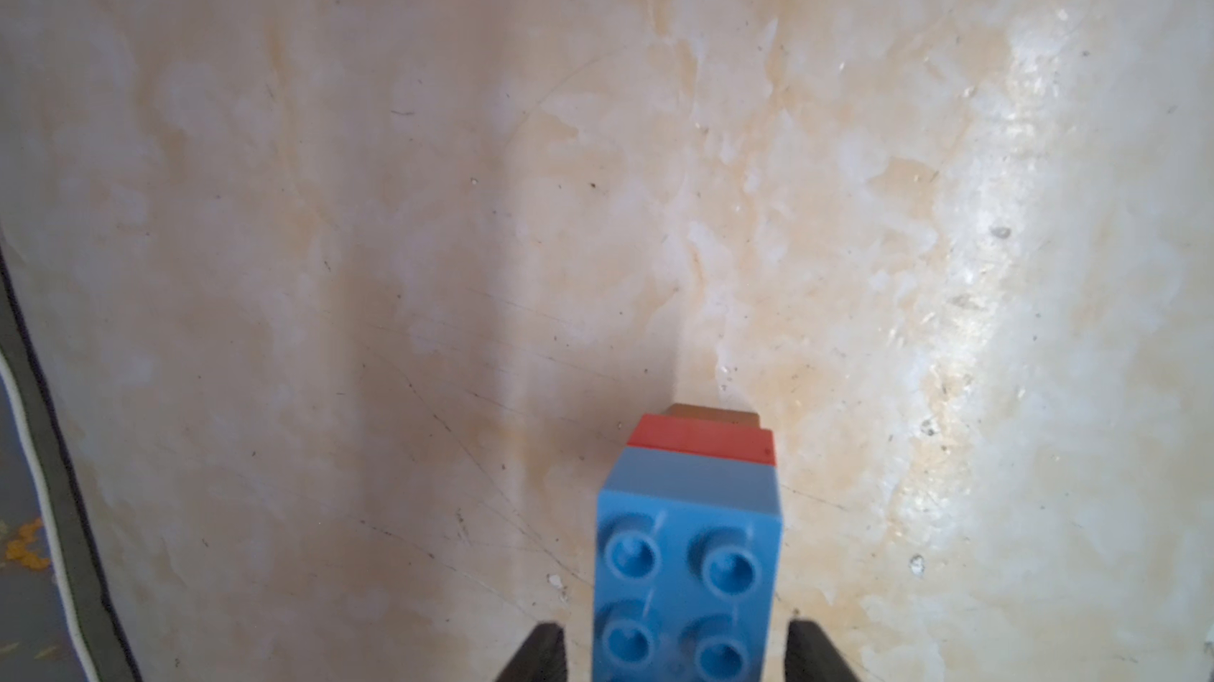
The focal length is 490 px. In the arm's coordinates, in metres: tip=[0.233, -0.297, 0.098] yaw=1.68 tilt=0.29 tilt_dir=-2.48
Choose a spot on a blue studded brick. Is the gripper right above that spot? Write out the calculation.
Blue studded brick: at (684, 582)
Going straight down, the gripper lands at: (672, 649)
Offset right in the picture ≈ 0.003 m
Offset up in the picture ≈ 0.021 m
Picture right, in the arm's axes = (cos(yaw), sin(yaw)) = (cos(1.68), sin(1.68)) = (-0.109, 0.994)
Picture up, in the arm's axes = (-sin(yaw), cos(yaw)) = (-0.994, -0.109)
Move = offset right × picture right + offset up × picture up = 0.003 × (-0.109, 0.994) + 0.021 × (-0.994, -0.109) = (-0.021, 0.001) m
Goal = tip + move = (0.233, -0.297) + (-0.021, 0.001) = (0.212, -0.296) m
Distance to move = √((-0.021)² + 0.001²) = 0.021 m
Lined up (within 0.02 m)? 0.021 ≥ 0.02, so no
